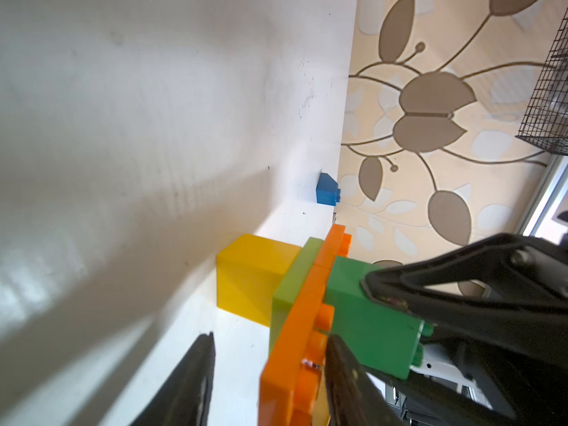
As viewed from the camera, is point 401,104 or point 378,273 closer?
point 378,273

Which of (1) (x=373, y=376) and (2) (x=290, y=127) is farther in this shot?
(2) (x=290, y=127)

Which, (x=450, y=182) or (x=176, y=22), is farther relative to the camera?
(x=450, y=182)

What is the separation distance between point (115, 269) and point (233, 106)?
8.0cm

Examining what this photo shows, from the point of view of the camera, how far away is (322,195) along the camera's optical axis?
1.146 ft

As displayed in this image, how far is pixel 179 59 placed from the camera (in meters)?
0.077

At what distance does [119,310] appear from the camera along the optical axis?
0.072 meters

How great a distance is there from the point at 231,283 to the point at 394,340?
3.12 inches

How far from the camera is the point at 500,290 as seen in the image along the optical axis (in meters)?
0.113

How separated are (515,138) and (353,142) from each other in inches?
11.98

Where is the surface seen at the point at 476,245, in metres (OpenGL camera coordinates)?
(0.088, -0.014, -0.115)

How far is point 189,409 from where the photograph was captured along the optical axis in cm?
6.7

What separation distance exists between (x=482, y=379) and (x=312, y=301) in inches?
3.67

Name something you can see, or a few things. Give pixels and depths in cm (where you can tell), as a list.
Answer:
- yellow brick (247, 276): 12.0 cm
- lime brick (290, 291): 10.2 cm
- orange brick (299, 324)

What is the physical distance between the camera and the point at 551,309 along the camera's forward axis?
98mm

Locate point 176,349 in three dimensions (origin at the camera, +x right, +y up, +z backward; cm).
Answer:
(-4.8, -5.6, -10.2)

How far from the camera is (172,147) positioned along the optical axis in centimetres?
8.0

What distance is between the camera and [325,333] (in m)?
0.097
